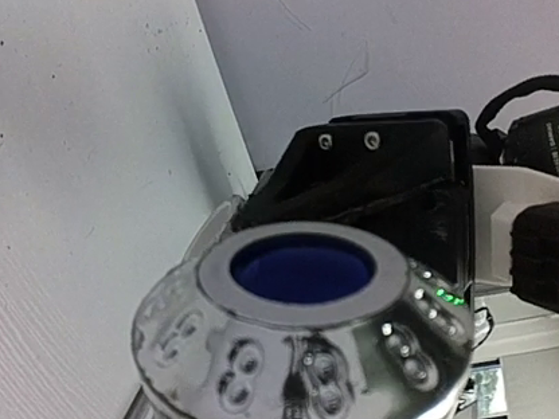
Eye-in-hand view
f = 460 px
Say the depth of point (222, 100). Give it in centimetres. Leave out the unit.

68.3

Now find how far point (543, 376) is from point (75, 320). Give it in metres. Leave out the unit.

5.783

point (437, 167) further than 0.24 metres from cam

no

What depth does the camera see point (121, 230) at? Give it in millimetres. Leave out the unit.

429

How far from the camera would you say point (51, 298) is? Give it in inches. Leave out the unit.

13.1

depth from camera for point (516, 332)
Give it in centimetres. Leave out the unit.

523.9

